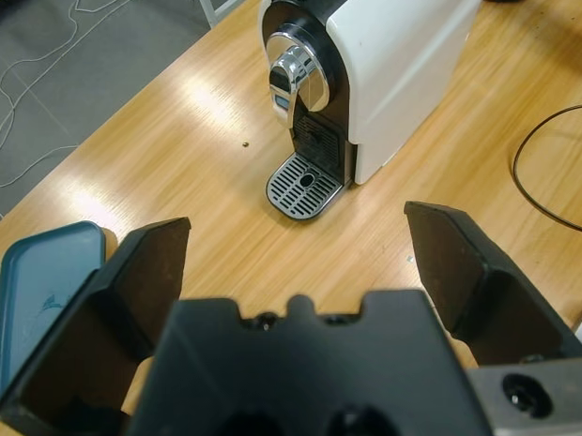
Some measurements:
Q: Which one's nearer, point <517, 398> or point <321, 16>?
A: point <517, 398>
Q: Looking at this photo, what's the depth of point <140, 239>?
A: 0.090 m
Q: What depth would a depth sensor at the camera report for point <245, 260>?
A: 0.359 m
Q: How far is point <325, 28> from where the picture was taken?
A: 0.186 m
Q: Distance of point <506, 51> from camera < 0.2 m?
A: no
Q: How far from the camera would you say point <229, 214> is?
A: 0.388 m
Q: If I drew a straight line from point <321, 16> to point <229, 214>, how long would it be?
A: 0.260 m
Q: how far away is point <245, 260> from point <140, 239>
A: 0.273 m
